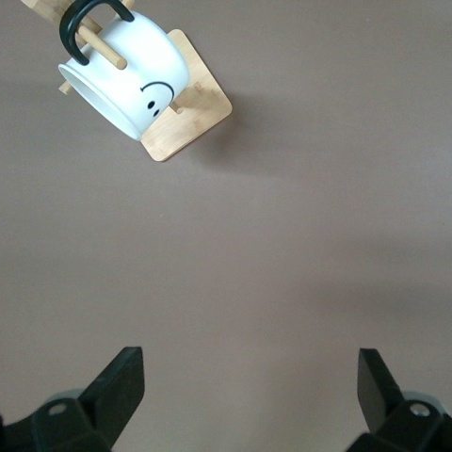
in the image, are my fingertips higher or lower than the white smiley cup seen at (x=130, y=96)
lower
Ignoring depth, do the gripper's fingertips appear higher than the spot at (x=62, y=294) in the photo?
no
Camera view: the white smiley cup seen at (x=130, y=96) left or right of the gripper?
left
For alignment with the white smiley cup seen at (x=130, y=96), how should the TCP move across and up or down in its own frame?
left 12.0 cm, then up 16.8 cm
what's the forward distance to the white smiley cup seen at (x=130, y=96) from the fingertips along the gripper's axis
about 18.0 cm
